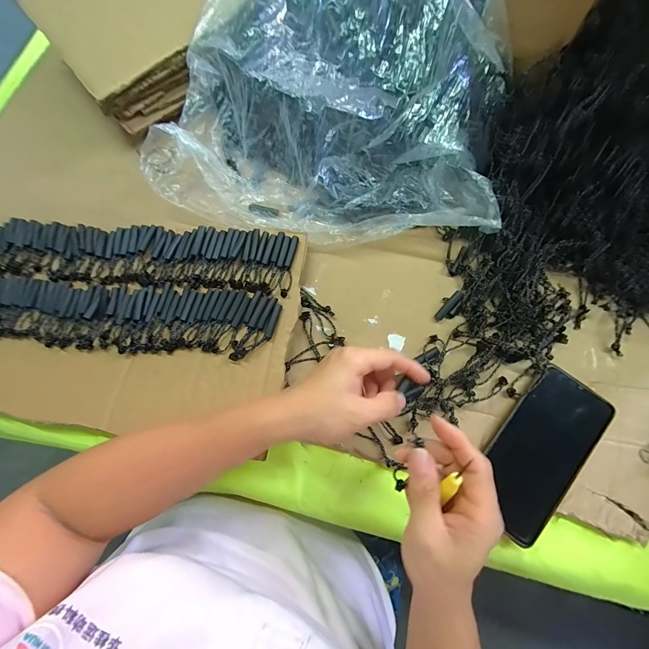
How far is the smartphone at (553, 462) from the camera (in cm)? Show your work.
Opposite edges: (596, 393), (505, 533)
Real size across the line of sight ≈ 16.0 cm
Apparent size = √((596 − 505)² + (533 − 393)²) = 167 px
Focal length ≈ 320 px
Distance = focal length × real size ÷ apparent size = 320 × 16.0 ÷ 167 = 30.7 cm
